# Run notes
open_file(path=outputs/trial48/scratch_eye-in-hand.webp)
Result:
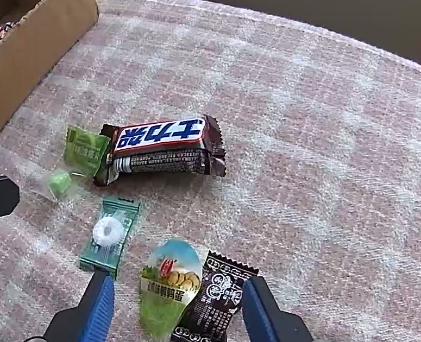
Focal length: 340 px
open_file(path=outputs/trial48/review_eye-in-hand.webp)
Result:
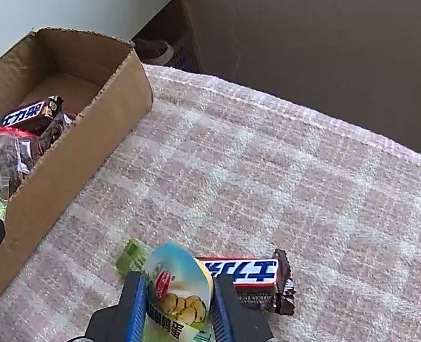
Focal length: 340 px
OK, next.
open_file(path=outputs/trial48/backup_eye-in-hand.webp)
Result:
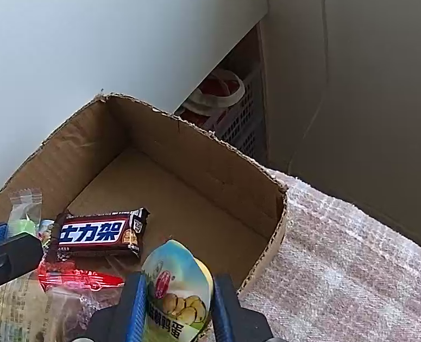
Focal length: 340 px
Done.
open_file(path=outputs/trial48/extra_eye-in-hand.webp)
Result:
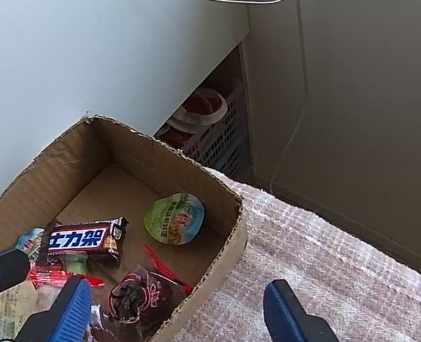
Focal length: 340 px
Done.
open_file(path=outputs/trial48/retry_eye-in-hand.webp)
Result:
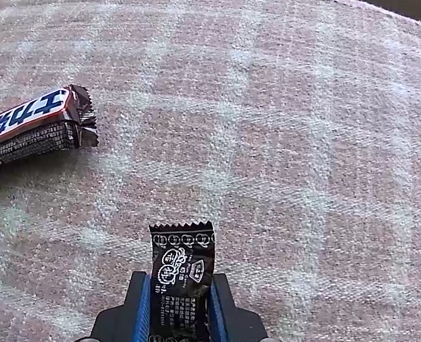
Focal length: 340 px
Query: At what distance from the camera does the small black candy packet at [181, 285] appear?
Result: Estimated at 11.2cm.
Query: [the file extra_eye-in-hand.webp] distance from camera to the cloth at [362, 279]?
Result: 21.8cm from the camera.
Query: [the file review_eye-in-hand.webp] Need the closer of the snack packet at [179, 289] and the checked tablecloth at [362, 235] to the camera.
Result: The snack packet is nearer.
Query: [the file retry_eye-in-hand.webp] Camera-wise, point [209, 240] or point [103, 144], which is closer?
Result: Point [209, 240] is the nearer one.
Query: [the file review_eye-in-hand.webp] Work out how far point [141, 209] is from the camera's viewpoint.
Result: 24.3cm.
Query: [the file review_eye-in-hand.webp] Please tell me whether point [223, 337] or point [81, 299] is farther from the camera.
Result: Point [81, 299] is the more distant one.
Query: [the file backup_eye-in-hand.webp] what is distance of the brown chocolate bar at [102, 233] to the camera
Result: Close to 21.6cm.
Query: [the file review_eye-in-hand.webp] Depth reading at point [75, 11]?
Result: Point [75, 11] sits about 44.3cm away.
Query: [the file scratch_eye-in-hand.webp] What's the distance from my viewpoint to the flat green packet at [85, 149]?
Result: 20.4cm or so.
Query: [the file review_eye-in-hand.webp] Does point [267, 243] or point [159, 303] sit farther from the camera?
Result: Point [267, 243] lies farther out.
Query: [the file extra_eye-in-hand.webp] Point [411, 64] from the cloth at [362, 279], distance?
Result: Best guess: 39.6cm.
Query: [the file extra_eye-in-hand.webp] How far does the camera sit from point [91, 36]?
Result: That's 33.8cm.
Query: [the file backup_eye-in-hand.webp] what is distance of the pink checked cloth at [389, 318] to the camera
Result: Depth: 17.9cm.
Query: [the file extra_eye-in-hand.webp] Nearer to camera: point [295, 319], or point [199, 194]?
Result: Point [295, 319] is nearer the lens.
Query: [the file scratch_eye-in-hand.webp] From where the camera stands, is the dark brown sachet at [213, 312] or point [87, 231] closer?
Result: The dark brown sachet at [213, 312] sits closer.
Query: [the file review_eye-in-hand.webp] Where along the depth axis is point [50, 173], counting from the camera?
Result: 21.2cm from the camera.
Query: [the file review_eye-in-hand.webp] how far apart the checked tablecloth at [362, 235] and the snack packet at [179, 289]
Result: Close to 15.5cm.
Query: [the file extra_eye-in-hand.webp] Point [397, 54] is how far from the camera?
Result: It's about 44.8cm away.
